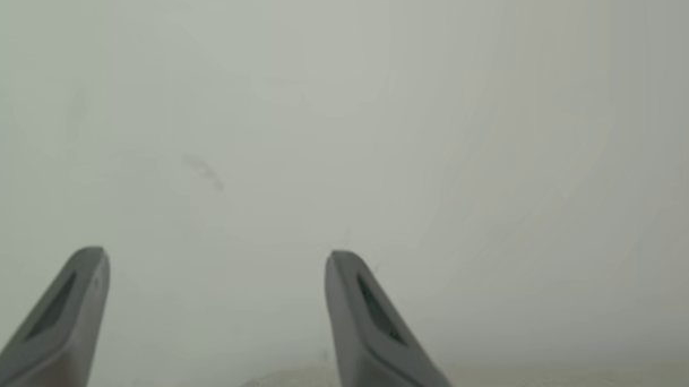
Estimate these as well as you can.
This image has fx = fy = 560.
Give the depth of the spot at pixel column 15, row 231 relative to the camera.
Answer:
16.5 in
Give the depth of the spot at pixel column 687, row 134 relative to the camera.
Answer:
21.7 in
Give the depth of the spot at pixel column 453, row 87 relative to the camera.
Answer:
18.9 in
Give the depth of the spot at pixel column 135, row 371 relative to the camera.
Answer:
19.6 in
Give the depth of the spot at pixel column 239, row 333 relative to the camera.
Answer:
20.1 in
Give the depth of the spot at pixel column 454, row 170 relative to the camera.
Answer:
20.0 in
